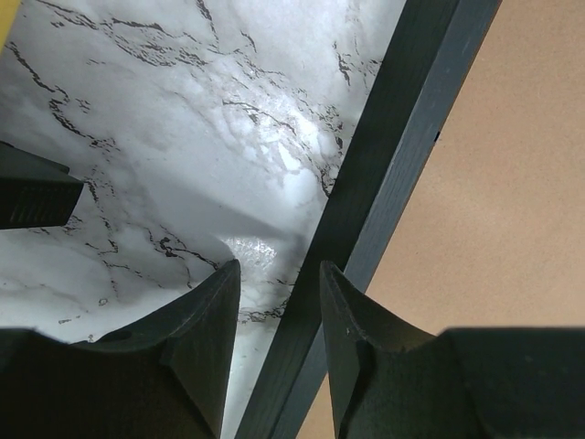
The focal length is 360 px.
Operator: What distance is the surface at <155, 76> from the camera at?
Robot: 107 millimetres
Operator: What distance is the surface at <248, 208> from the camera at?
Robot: 143 millimetres
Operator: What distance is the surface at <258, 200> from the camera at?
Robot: 143 millimetres
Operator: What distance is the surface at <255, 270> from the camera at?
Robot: 158 millimetres
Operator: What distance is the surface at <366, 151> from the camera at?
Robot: 144 millimetres
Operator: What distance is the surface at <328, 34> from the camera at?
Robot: 127 millimetres
